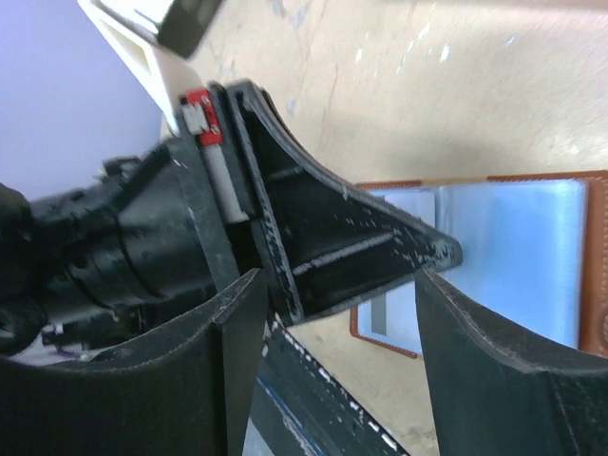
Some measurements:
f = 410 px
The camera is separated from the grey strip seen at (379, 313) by 26cm.
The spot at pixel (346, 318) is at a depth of 29cm.
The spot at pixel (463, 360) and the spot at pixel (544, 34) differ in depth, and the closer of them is the spot at pixel (463, 360).
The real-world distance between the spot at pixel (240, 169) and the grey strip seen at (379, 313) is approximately 15cm.
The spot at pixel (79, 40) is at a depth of 57cm.
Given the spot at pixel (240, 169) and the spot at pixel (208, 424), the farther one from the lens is the spot at pixel (240, 169).
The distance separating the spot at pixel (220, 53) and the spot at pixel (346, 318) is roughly 32cm.
